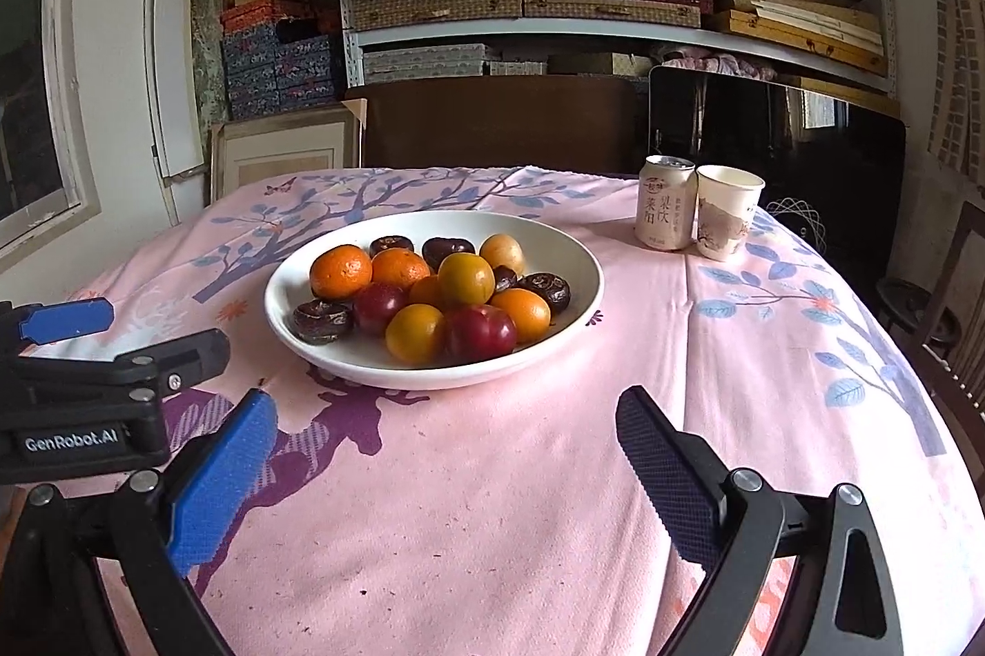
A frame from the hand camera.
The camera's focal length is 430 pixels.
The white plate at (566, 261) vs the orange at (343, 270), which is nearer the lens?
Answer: the orange
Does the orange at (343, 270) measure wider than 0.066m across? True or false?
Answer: false
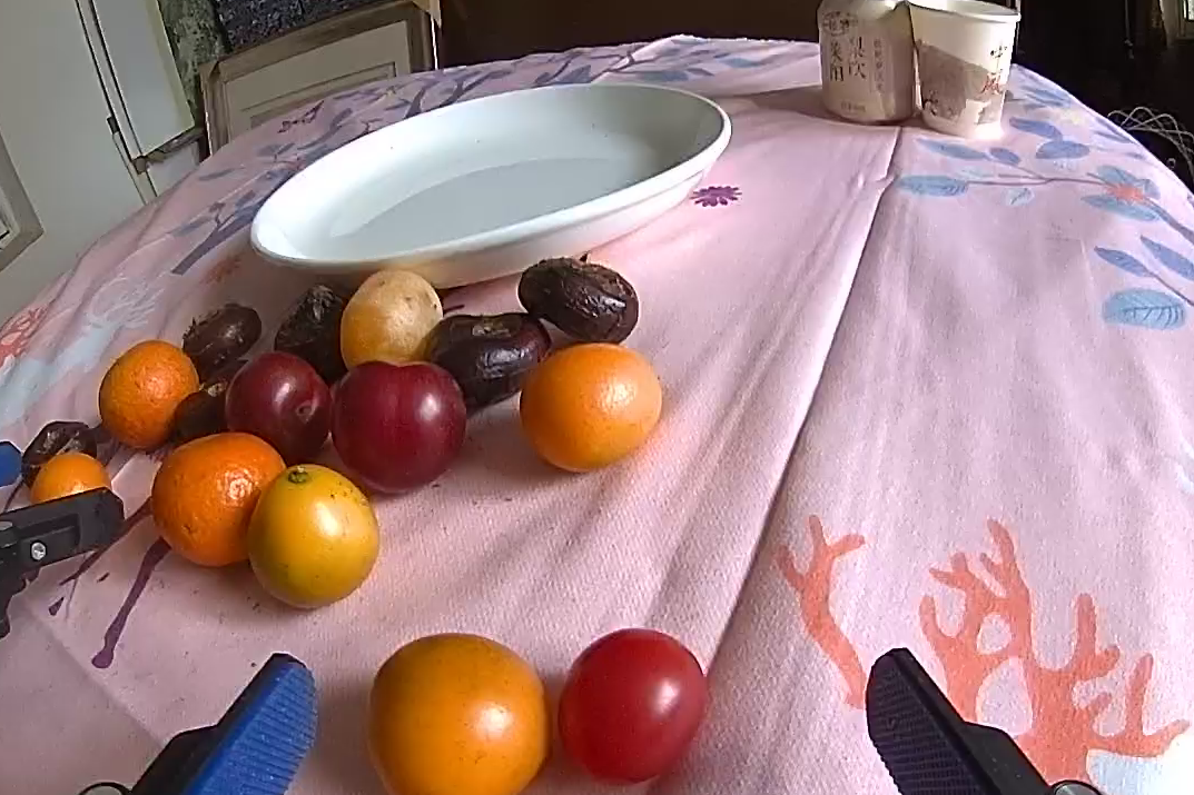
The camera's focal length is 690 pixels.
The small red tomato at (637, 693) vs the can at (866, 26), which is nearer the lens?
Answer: the small red tomato
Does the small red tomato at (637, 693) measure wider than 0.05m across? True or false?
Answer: false
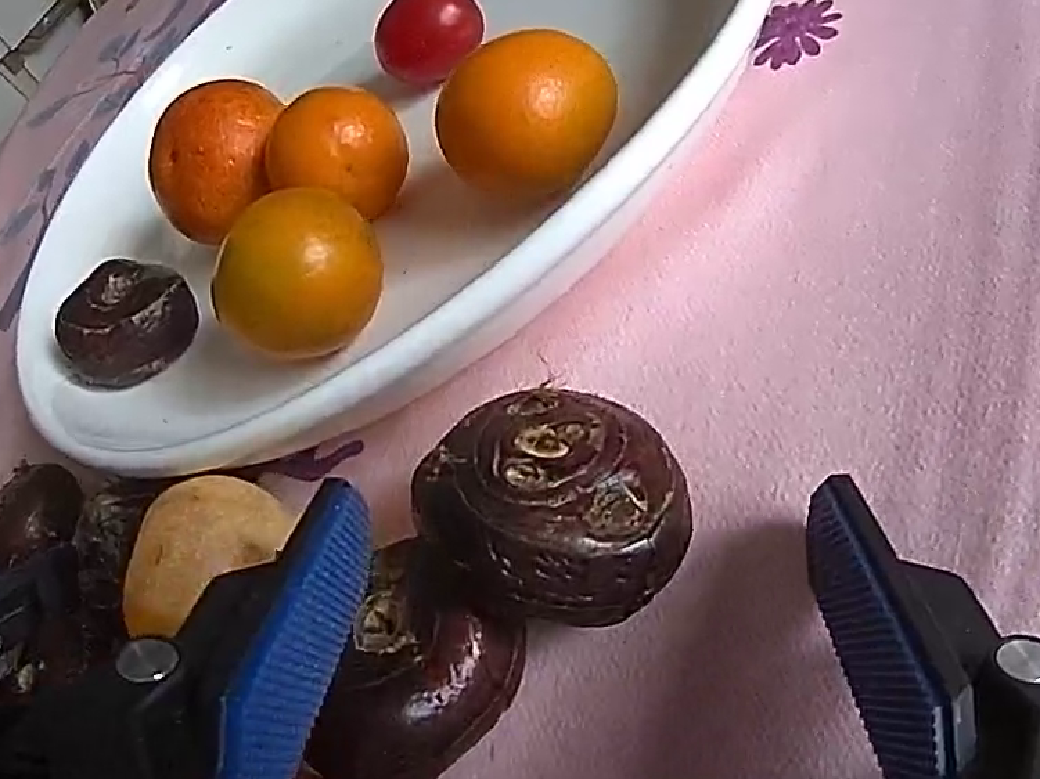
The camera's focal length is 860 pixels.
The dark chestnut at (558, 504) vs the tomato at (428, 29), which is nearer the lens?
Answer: the dark chestnut
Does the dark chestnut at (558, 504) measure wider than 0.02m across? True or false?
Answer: true
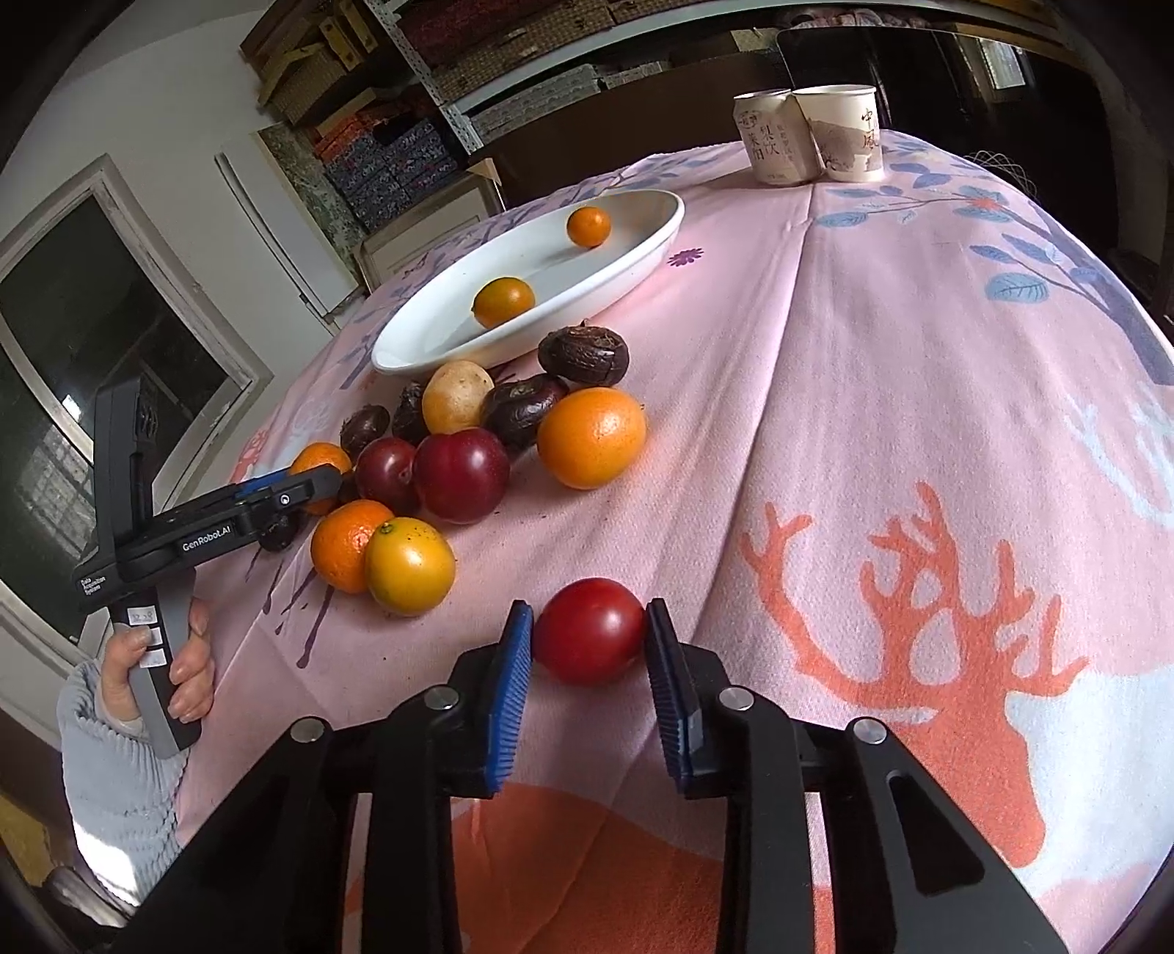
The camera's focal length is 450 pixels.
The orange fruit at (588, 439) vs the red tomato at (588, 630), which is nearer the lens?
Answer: the red tomato
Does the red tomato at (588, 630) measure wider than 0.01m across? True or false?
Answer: true
